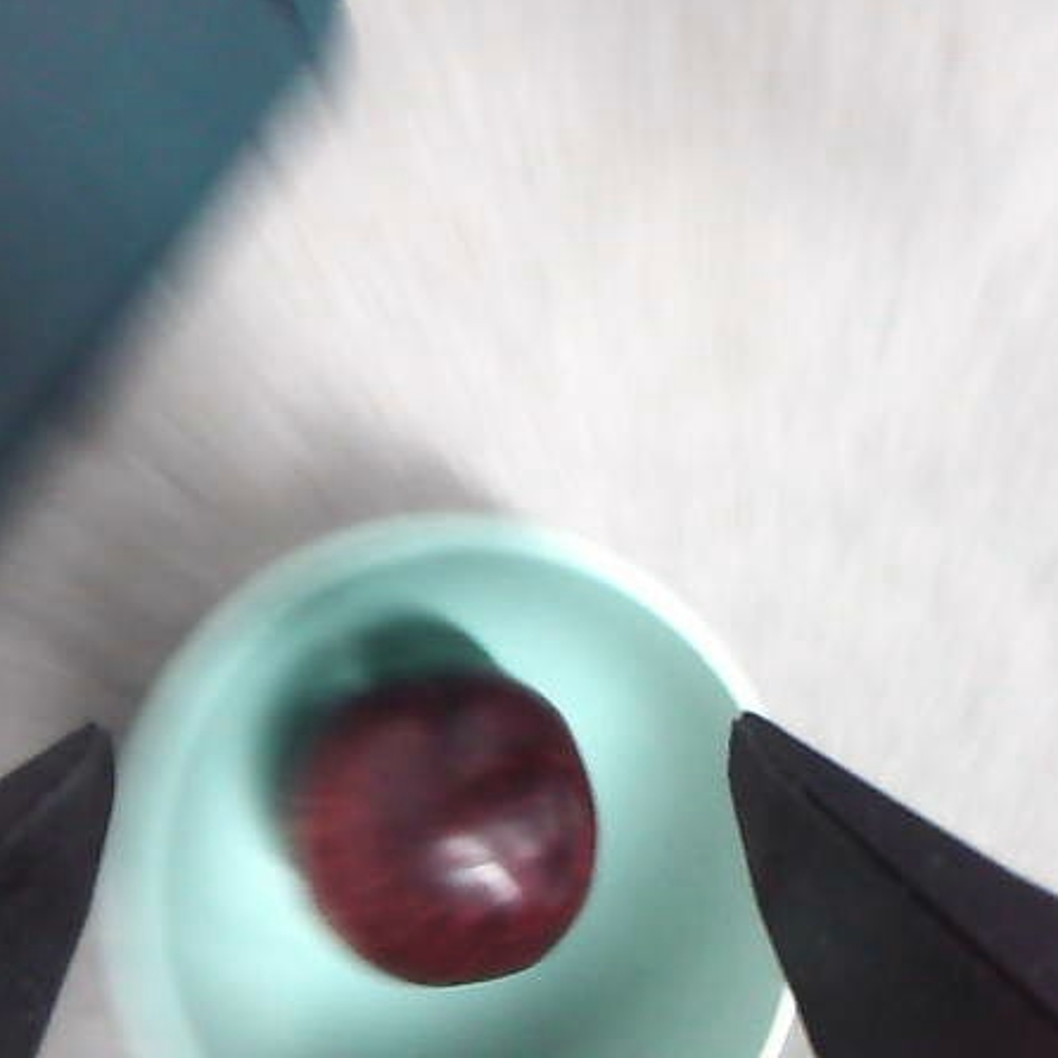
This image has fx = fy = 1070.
Prompt: Depth estimate for the red apple, please. I need it in inches. Roughly is fine.
Response: 7

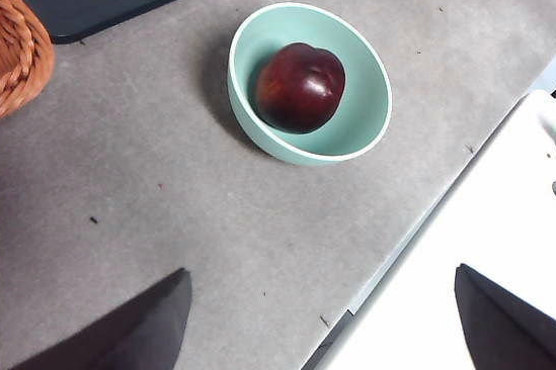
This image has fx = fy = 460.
Prompt: Depth estimate for the red apple, please. I need it in inches. Roughly is fine.
Response: 12

